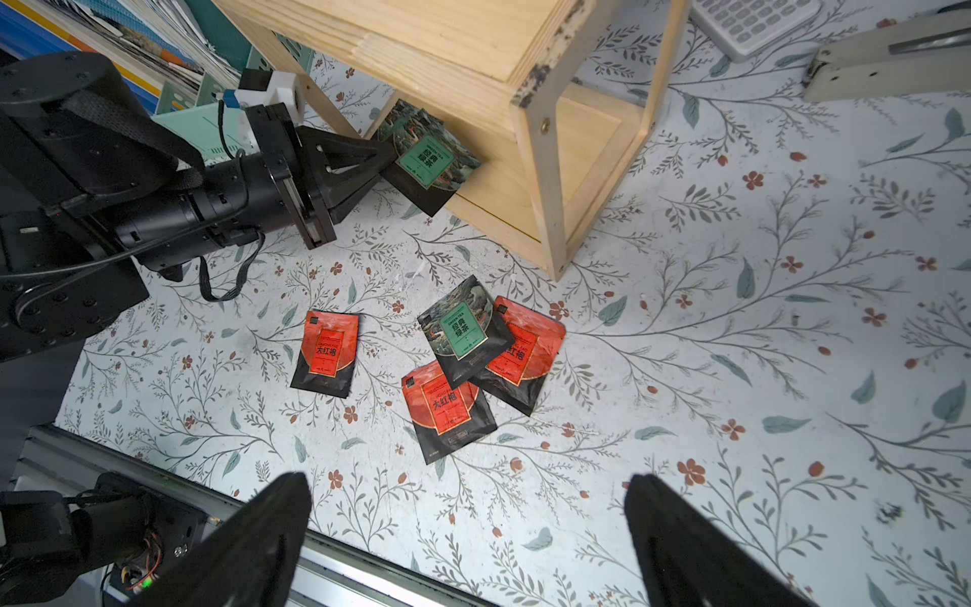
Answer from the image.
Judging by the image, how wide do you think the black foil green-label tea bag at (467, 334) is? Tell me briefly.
I'd put it at 7.7 centimeters.
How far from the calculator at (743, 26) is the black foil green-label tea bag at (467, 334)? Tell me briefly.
Close to 40.1 centimeters.
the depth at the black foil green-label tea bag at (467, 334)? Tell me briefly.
Roughly 35.6 centimeters from the viewpoint.
